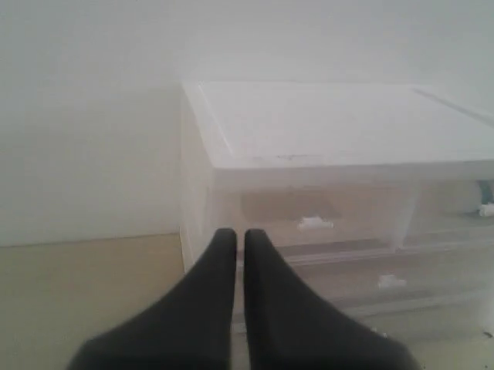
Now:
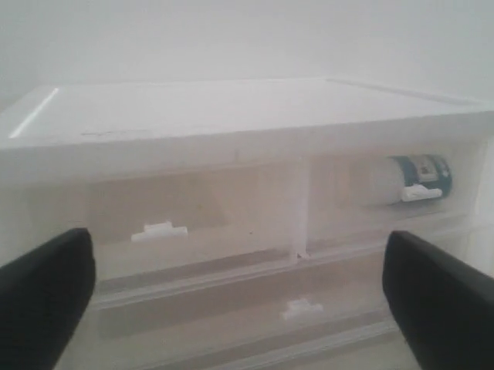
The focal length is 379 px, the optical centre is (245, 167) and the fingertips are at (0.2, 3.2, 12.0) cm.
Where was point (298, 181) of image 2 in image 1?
[407, 196]
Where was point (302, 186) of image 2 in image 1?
[409, 199]
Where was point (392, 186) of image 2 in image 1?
[471, 202]
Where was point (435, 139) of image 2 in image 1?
out of view
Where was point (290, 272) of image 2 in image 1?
[387, 257]
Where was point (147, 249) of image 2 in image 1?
[303, 234]
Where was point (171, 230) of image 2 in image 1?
[322, 223]
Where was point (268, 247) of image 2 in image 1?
[371, 238]
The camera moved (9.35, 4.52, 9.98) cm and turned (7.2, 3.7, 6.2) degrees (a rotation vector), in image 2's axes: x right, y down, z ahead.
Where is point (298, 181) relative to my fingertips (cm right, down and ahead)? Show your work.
Match in image 1: (407, 196)
Lens distortion: small
Corrected for the turn = (407, 196) rotated by (-7.2, -3.7, -6.2) degrees = (386, 227)
Shift in x = 386 - 298 = 88 px
Pixels from centre = 386 - 245 = 141 px
Depth = (focal length * move right - pixels from centre * move ahead) / shift = (379 * 9.35 - 141 * 9.98) / 88 = (3543.65 - 1407.18) / 88 = 2136.47 / 88 = 24.3 cm
Right of the camera = (x - centre x) * depth / focal length = (298 - 245) * 24.3 / 379 = 3.4 cm
Down from the camera = (y - centre y) * depth / focal length = (181 - 167) * 24.3 / 379 = 0.9 cm
Offset = (right, down, depth) - fingertips = (3.4, 0.9, 24.3) - (0.2, 3.2, 12.0) = (3.2, -2.3, 12.3) cm
Between the fingers? no
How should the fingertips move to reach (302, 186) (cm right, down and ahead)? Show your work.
Match in image 1: (409, 199)
Lens distortion: small
Corrected for the turn = (409, 199) rotated by (-7.2, -3.7, -6.2) degrees = (388, 230)
Shift in x = 388 - 302 = 86 px
Pixels from centre = 388 - 245 = 143 px
Depth = (focal length * move right - pixels from centre * move ahead) / shift = (379 * 9.35 - 143 * 9.98) / 86 = (3543.65 - 1427.14) / 86 = 2116.51 / 86 = 24.6 cm
Right of the camera = (x - centre x) * depth / focal length = (302 - 245) * 24.6 / 379 = 3.7 cm
Down from the camera = (y - centre y) * depth / focal length = (186 - 167) * 24.6 / 379 = 1.2 cm
Offset = (right, down, depth) - fingertips = (3.7, 1.2, 24.6) - (0.2, 3.2, 12.0) = (3.5, -2.0, 12.6) cm
Between the fingers? no
